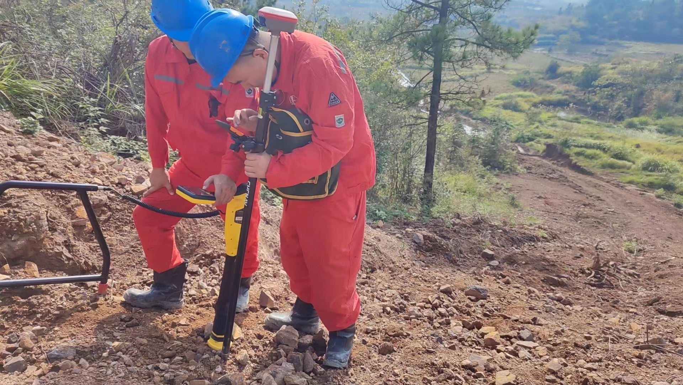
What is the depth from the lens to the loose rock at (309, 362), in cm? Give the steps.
Edge pixels: (309, 351), (307, 373)
Actual size across the line of sight ≈ 12.2 cm
Apparent size = sqrt((309 - 307)^2 + (373 - 351)^2) = 22 px
Focal length ≈ 450 px
Depth = focal length * actual size / apparent size = 450 * 12.2 / 22 = 249.5 cm
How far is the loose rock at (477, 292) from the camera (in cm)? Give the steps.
Edge pixels: (466, 288), (488, 295)
Actual size across the line of sight ≈ 22.2 cm
Apparent size = sqrt((488 - 466)^2 + (295 - 288)^2) = 23 px
Depth = focal length * actual size / apparent size = 450 * 22.2 / 23 = 434.3 cm
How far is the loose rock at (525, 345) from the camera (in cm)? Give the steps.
Edge pixels: (515, 343), (538, 345)
Actual size across the line of sight ≈ 16.9 cm
Apparent size = sqrt((538 - 515)^2 + (345 - 343)^2) = 23 px
Depth = focal length * actual size / apparent size = 450 * 16.9 / 23 = 330.7 cm
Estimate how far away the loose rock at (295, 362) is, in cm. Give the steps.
Edge pixels: (296, 352), (296, 371)
Actual size across the line of sight ≈ 10.6 cm
Apparent size = 371 - 352 = 19 px
Depth = focal length * actual size / apparent size = 450 * 10.6 / 19 = 251.1 cm
